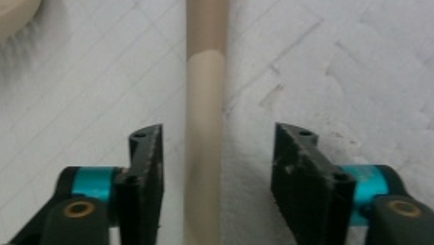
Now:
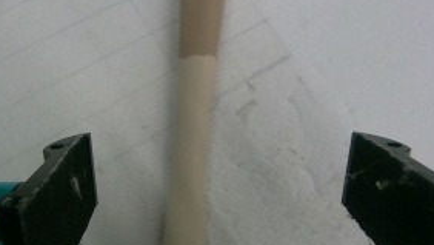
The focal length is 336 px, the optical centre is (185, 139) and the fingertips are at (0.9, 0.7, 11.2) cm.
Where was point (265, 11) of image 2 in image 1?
out of view
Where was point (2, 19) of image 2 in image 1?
[68, 76]
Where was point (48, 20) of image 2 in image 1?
[96, 66]
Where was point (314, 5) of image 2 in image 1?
out of view
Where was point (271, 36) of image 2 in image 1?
[296, 7]
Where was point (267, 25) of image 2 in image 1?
out of view
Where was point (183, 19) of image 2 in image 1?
[188, 23]
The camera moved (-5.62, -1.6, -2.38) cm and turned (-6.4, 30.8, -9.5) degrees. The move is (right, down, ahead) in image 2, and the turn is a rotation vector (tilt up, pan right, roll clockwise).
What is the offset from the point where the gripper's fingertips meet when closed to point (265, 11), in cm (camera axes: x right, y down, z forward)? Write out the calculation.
Match in image 1: out of view, so can't triangulate
Estimated depth ≈ 15.1 cm
Right of the camera = (x - centre x) * depth / focal length = (265 - 185) * 15.1 / 336 = 3.6 cm
Down from the camera = (y - centre y) * depth / focal length = (11 - 139) * 15.1 / 336 = -5.8 cm
From the fingertips = (right, down, depth) - fingertips = (3.6, -5.8, 15.1) - (0.9, 0.7, 11.2) = (2.7, -6.5, 3.9) cm
Would the fingertips close on that exact spot? no
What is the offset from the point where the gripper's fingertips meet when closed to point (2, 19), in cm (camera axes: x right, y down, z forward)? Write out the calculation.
Match in image 1: (68, 76)
Lens distortion: small
Without the rotation = (68, 76) rotated by (6.4, -30.8, 9.5) degrees = (-201, -53)
Disparity in x = -201 - 2 = -203 px
Pixels from centre = -201 - 185 = -386 px
Depth = (focal length * move right - pixels from centre * move ahead) / disparity = (336 * (-5.62) - (-386) * (-2.38)) / (-203) = (-1888.32 - 918.68) / (-203) = -2807 / (-203) = 13.8 cm
Right of the camera = (x - centre x) * depth / focal length = (2 - 185) * 13.8 / 336 = -7.5 cm
Down from the camera = (y - centre y) * depth / focal length = (19 - 139) * 13.8 / 336 = -4.9 cm
From the fingertips = (right, down, depth) - fingertips = (-7.5, -4.9, 13.8) - (0.9, 0.7, 11.2) = (-8.4, -5.6, 2.6) cm
Would the fingertips close on that exact spot? no
